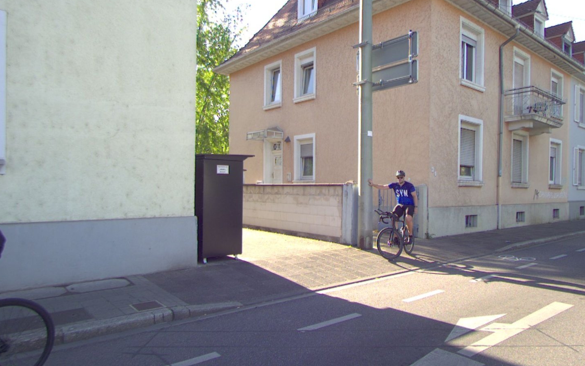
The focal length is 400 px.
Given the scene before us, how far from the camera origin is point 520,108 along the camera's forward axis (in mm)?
16677

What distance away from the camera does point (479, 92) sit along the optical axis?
551 inches

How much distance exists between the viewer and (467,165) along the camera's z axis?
47.5 ft

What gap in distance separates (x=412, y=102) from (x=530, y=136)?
7.55 metres

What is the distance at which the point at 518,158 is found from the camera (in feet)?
54.4

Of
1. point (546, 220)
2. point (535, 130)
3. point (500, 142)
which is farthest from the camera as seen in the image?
point (546, 220)

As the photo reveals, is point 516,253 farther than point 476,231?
No

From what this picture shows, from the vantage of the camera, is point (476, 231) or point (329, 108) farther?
point (329, 108)

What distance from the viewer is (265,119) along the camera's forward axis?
1865 cm

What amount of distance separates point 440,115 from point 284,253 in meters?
7.08

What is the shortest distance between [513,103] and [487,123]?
2384mm

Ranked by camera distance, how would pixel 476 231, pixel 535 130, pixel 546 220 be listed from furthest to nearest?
pixel 546 220
pixel 535 130
pixel 476 231

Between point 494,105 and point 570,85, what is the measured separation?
333 inches

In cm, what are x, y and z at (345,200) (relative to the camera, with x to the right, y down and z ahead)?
(133, 44, 1003)

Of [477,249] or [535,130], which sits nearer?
[477,249]

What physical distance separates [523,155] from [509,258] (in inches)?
374

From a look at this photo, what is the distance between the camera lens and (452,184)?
12.9 metres

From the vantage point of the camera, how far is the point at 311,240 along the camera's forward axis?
10.3 metres

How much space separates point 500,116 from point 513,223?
4104 mm

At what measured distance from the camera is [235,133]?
20654mm

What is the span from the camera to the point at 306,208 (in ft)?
36.7

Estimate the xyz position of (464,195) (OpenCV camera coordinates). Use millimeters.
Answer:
(5741, 405, 13400)

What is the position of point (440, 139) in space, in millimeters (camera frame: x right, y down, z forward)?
(4562, -1278, 12446)
